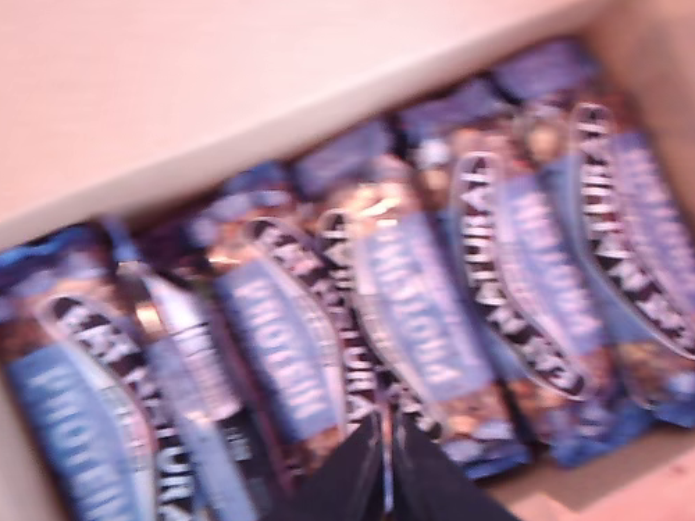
**Question:** How far is the point at (606, 366) located from the point at (598, 196) (centimetres)?
**Answer:** 6 centimeters

**Question:** how far is the point at (25, 25) from the point at (444, 341) in real life
Answer in centimetres.
**Answer:** 15 centimeters

**Question:** What distance separates the point at (606, 366) from the camera (centimetres)?
**Answer:** 21 centimeters

**Question:** How far is the point at (598, 196) from me, looking through this camera (centimetres)?
**Answer:** 22 centimeters

**Question:** Out of the point at (512, 245) and the point at (25, 25), which one is the farther away?
**Answer:** the point at (512, 245)

**Question:** If I'm looking through this camera, how far away is the point at (444, 341) (centimetres)?
**Answer:** 22 centimeters

**Question:** How much distance separates the camera from the point at (134, 353) (centimetres)?
**Answer:** 20 centimeters

**Question:** What's the range from the camera to the point at (633, 445) (centimetres)?
**Answer:** 21 centimeters

